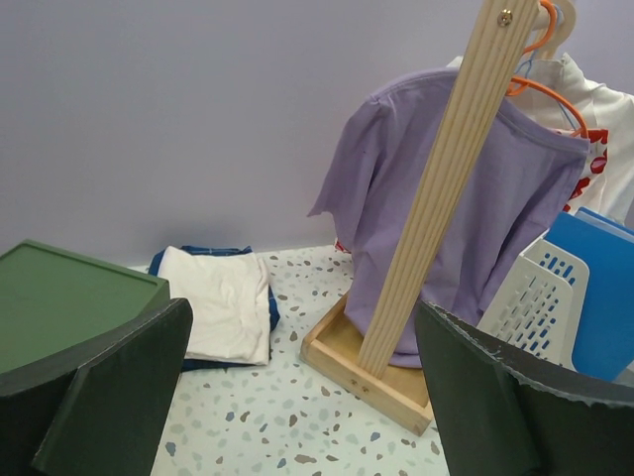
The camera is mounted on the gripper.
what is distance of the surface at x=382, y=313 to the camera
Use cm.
Approx. 55.4 centimeters.
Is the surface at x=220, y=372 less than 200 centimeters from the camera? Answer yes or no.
Yes.
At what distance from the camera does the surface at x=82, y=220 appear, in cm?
Approx. 74.2 centimeters.
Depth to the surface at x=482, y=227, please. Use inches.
Approx. 25.6 inches.
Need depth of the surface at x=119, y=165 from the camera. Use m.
Approx. 0.708 meters.
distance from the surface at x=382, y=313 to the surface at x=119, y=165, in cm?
Approx. 54.5 centimeters.
